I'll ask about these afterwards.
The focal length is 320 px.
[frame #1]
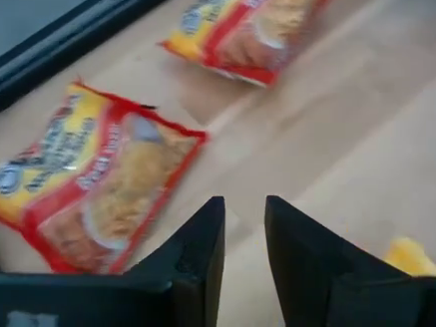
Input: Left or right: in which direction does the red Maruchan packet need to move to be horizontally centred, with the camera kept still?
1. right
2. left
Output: 1.
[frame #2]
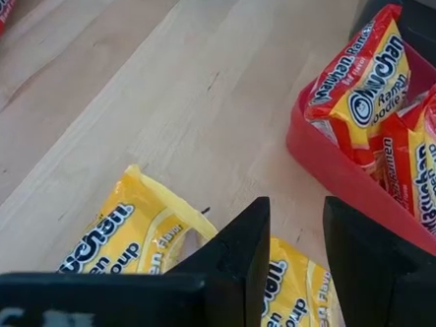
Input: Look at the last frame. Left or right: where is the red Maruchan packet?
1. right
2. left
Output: 1.
